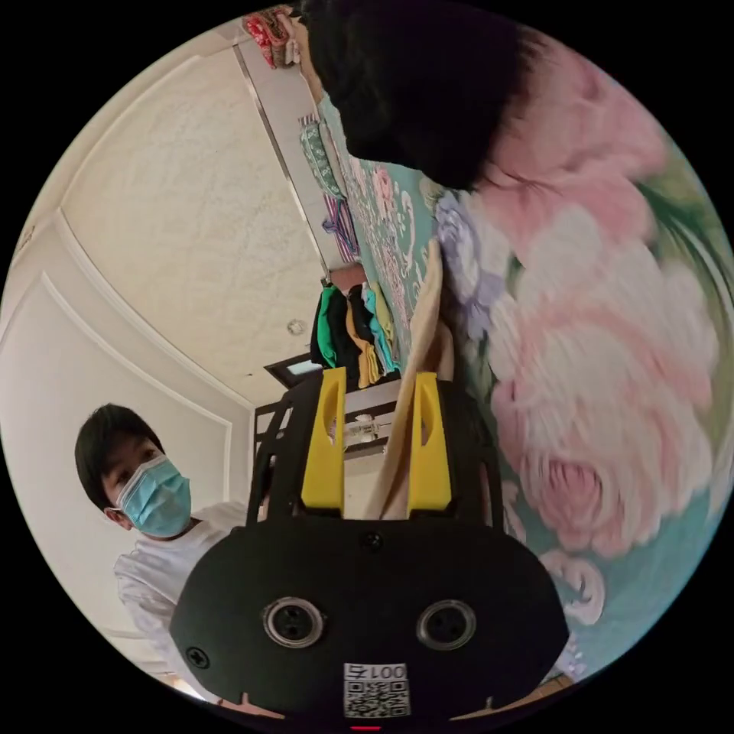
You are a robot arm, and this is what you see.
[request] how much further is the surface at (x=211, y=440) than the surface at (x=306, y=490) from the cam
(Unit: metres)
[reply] around 2.277 meters
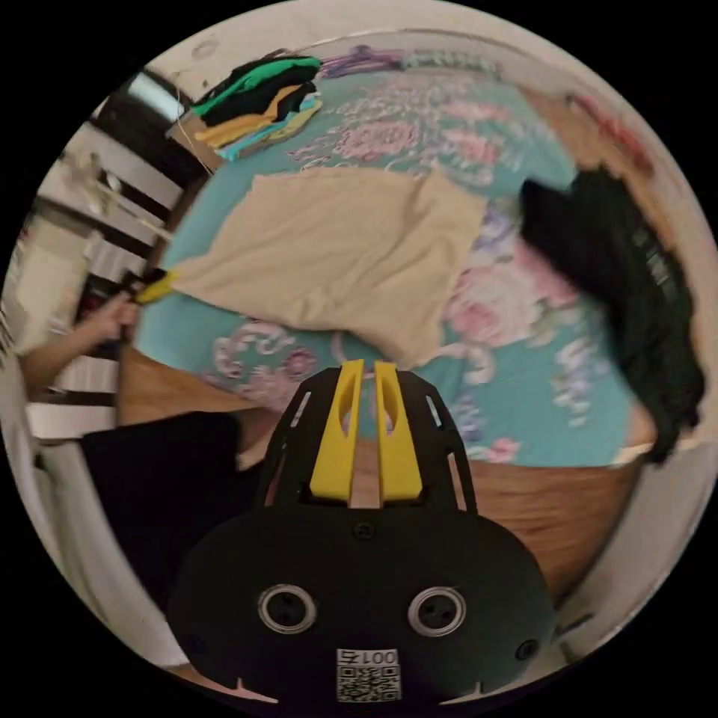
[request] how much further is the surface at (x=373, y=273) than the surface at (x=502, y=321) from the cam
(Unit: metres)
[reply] around 0.047 meters
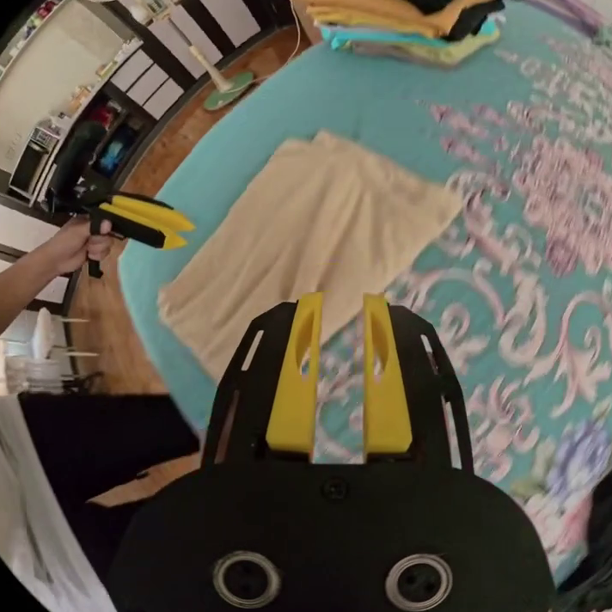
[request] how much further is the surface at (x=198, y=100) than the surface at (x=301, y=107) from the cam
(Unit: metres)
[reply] around 1.105 meters
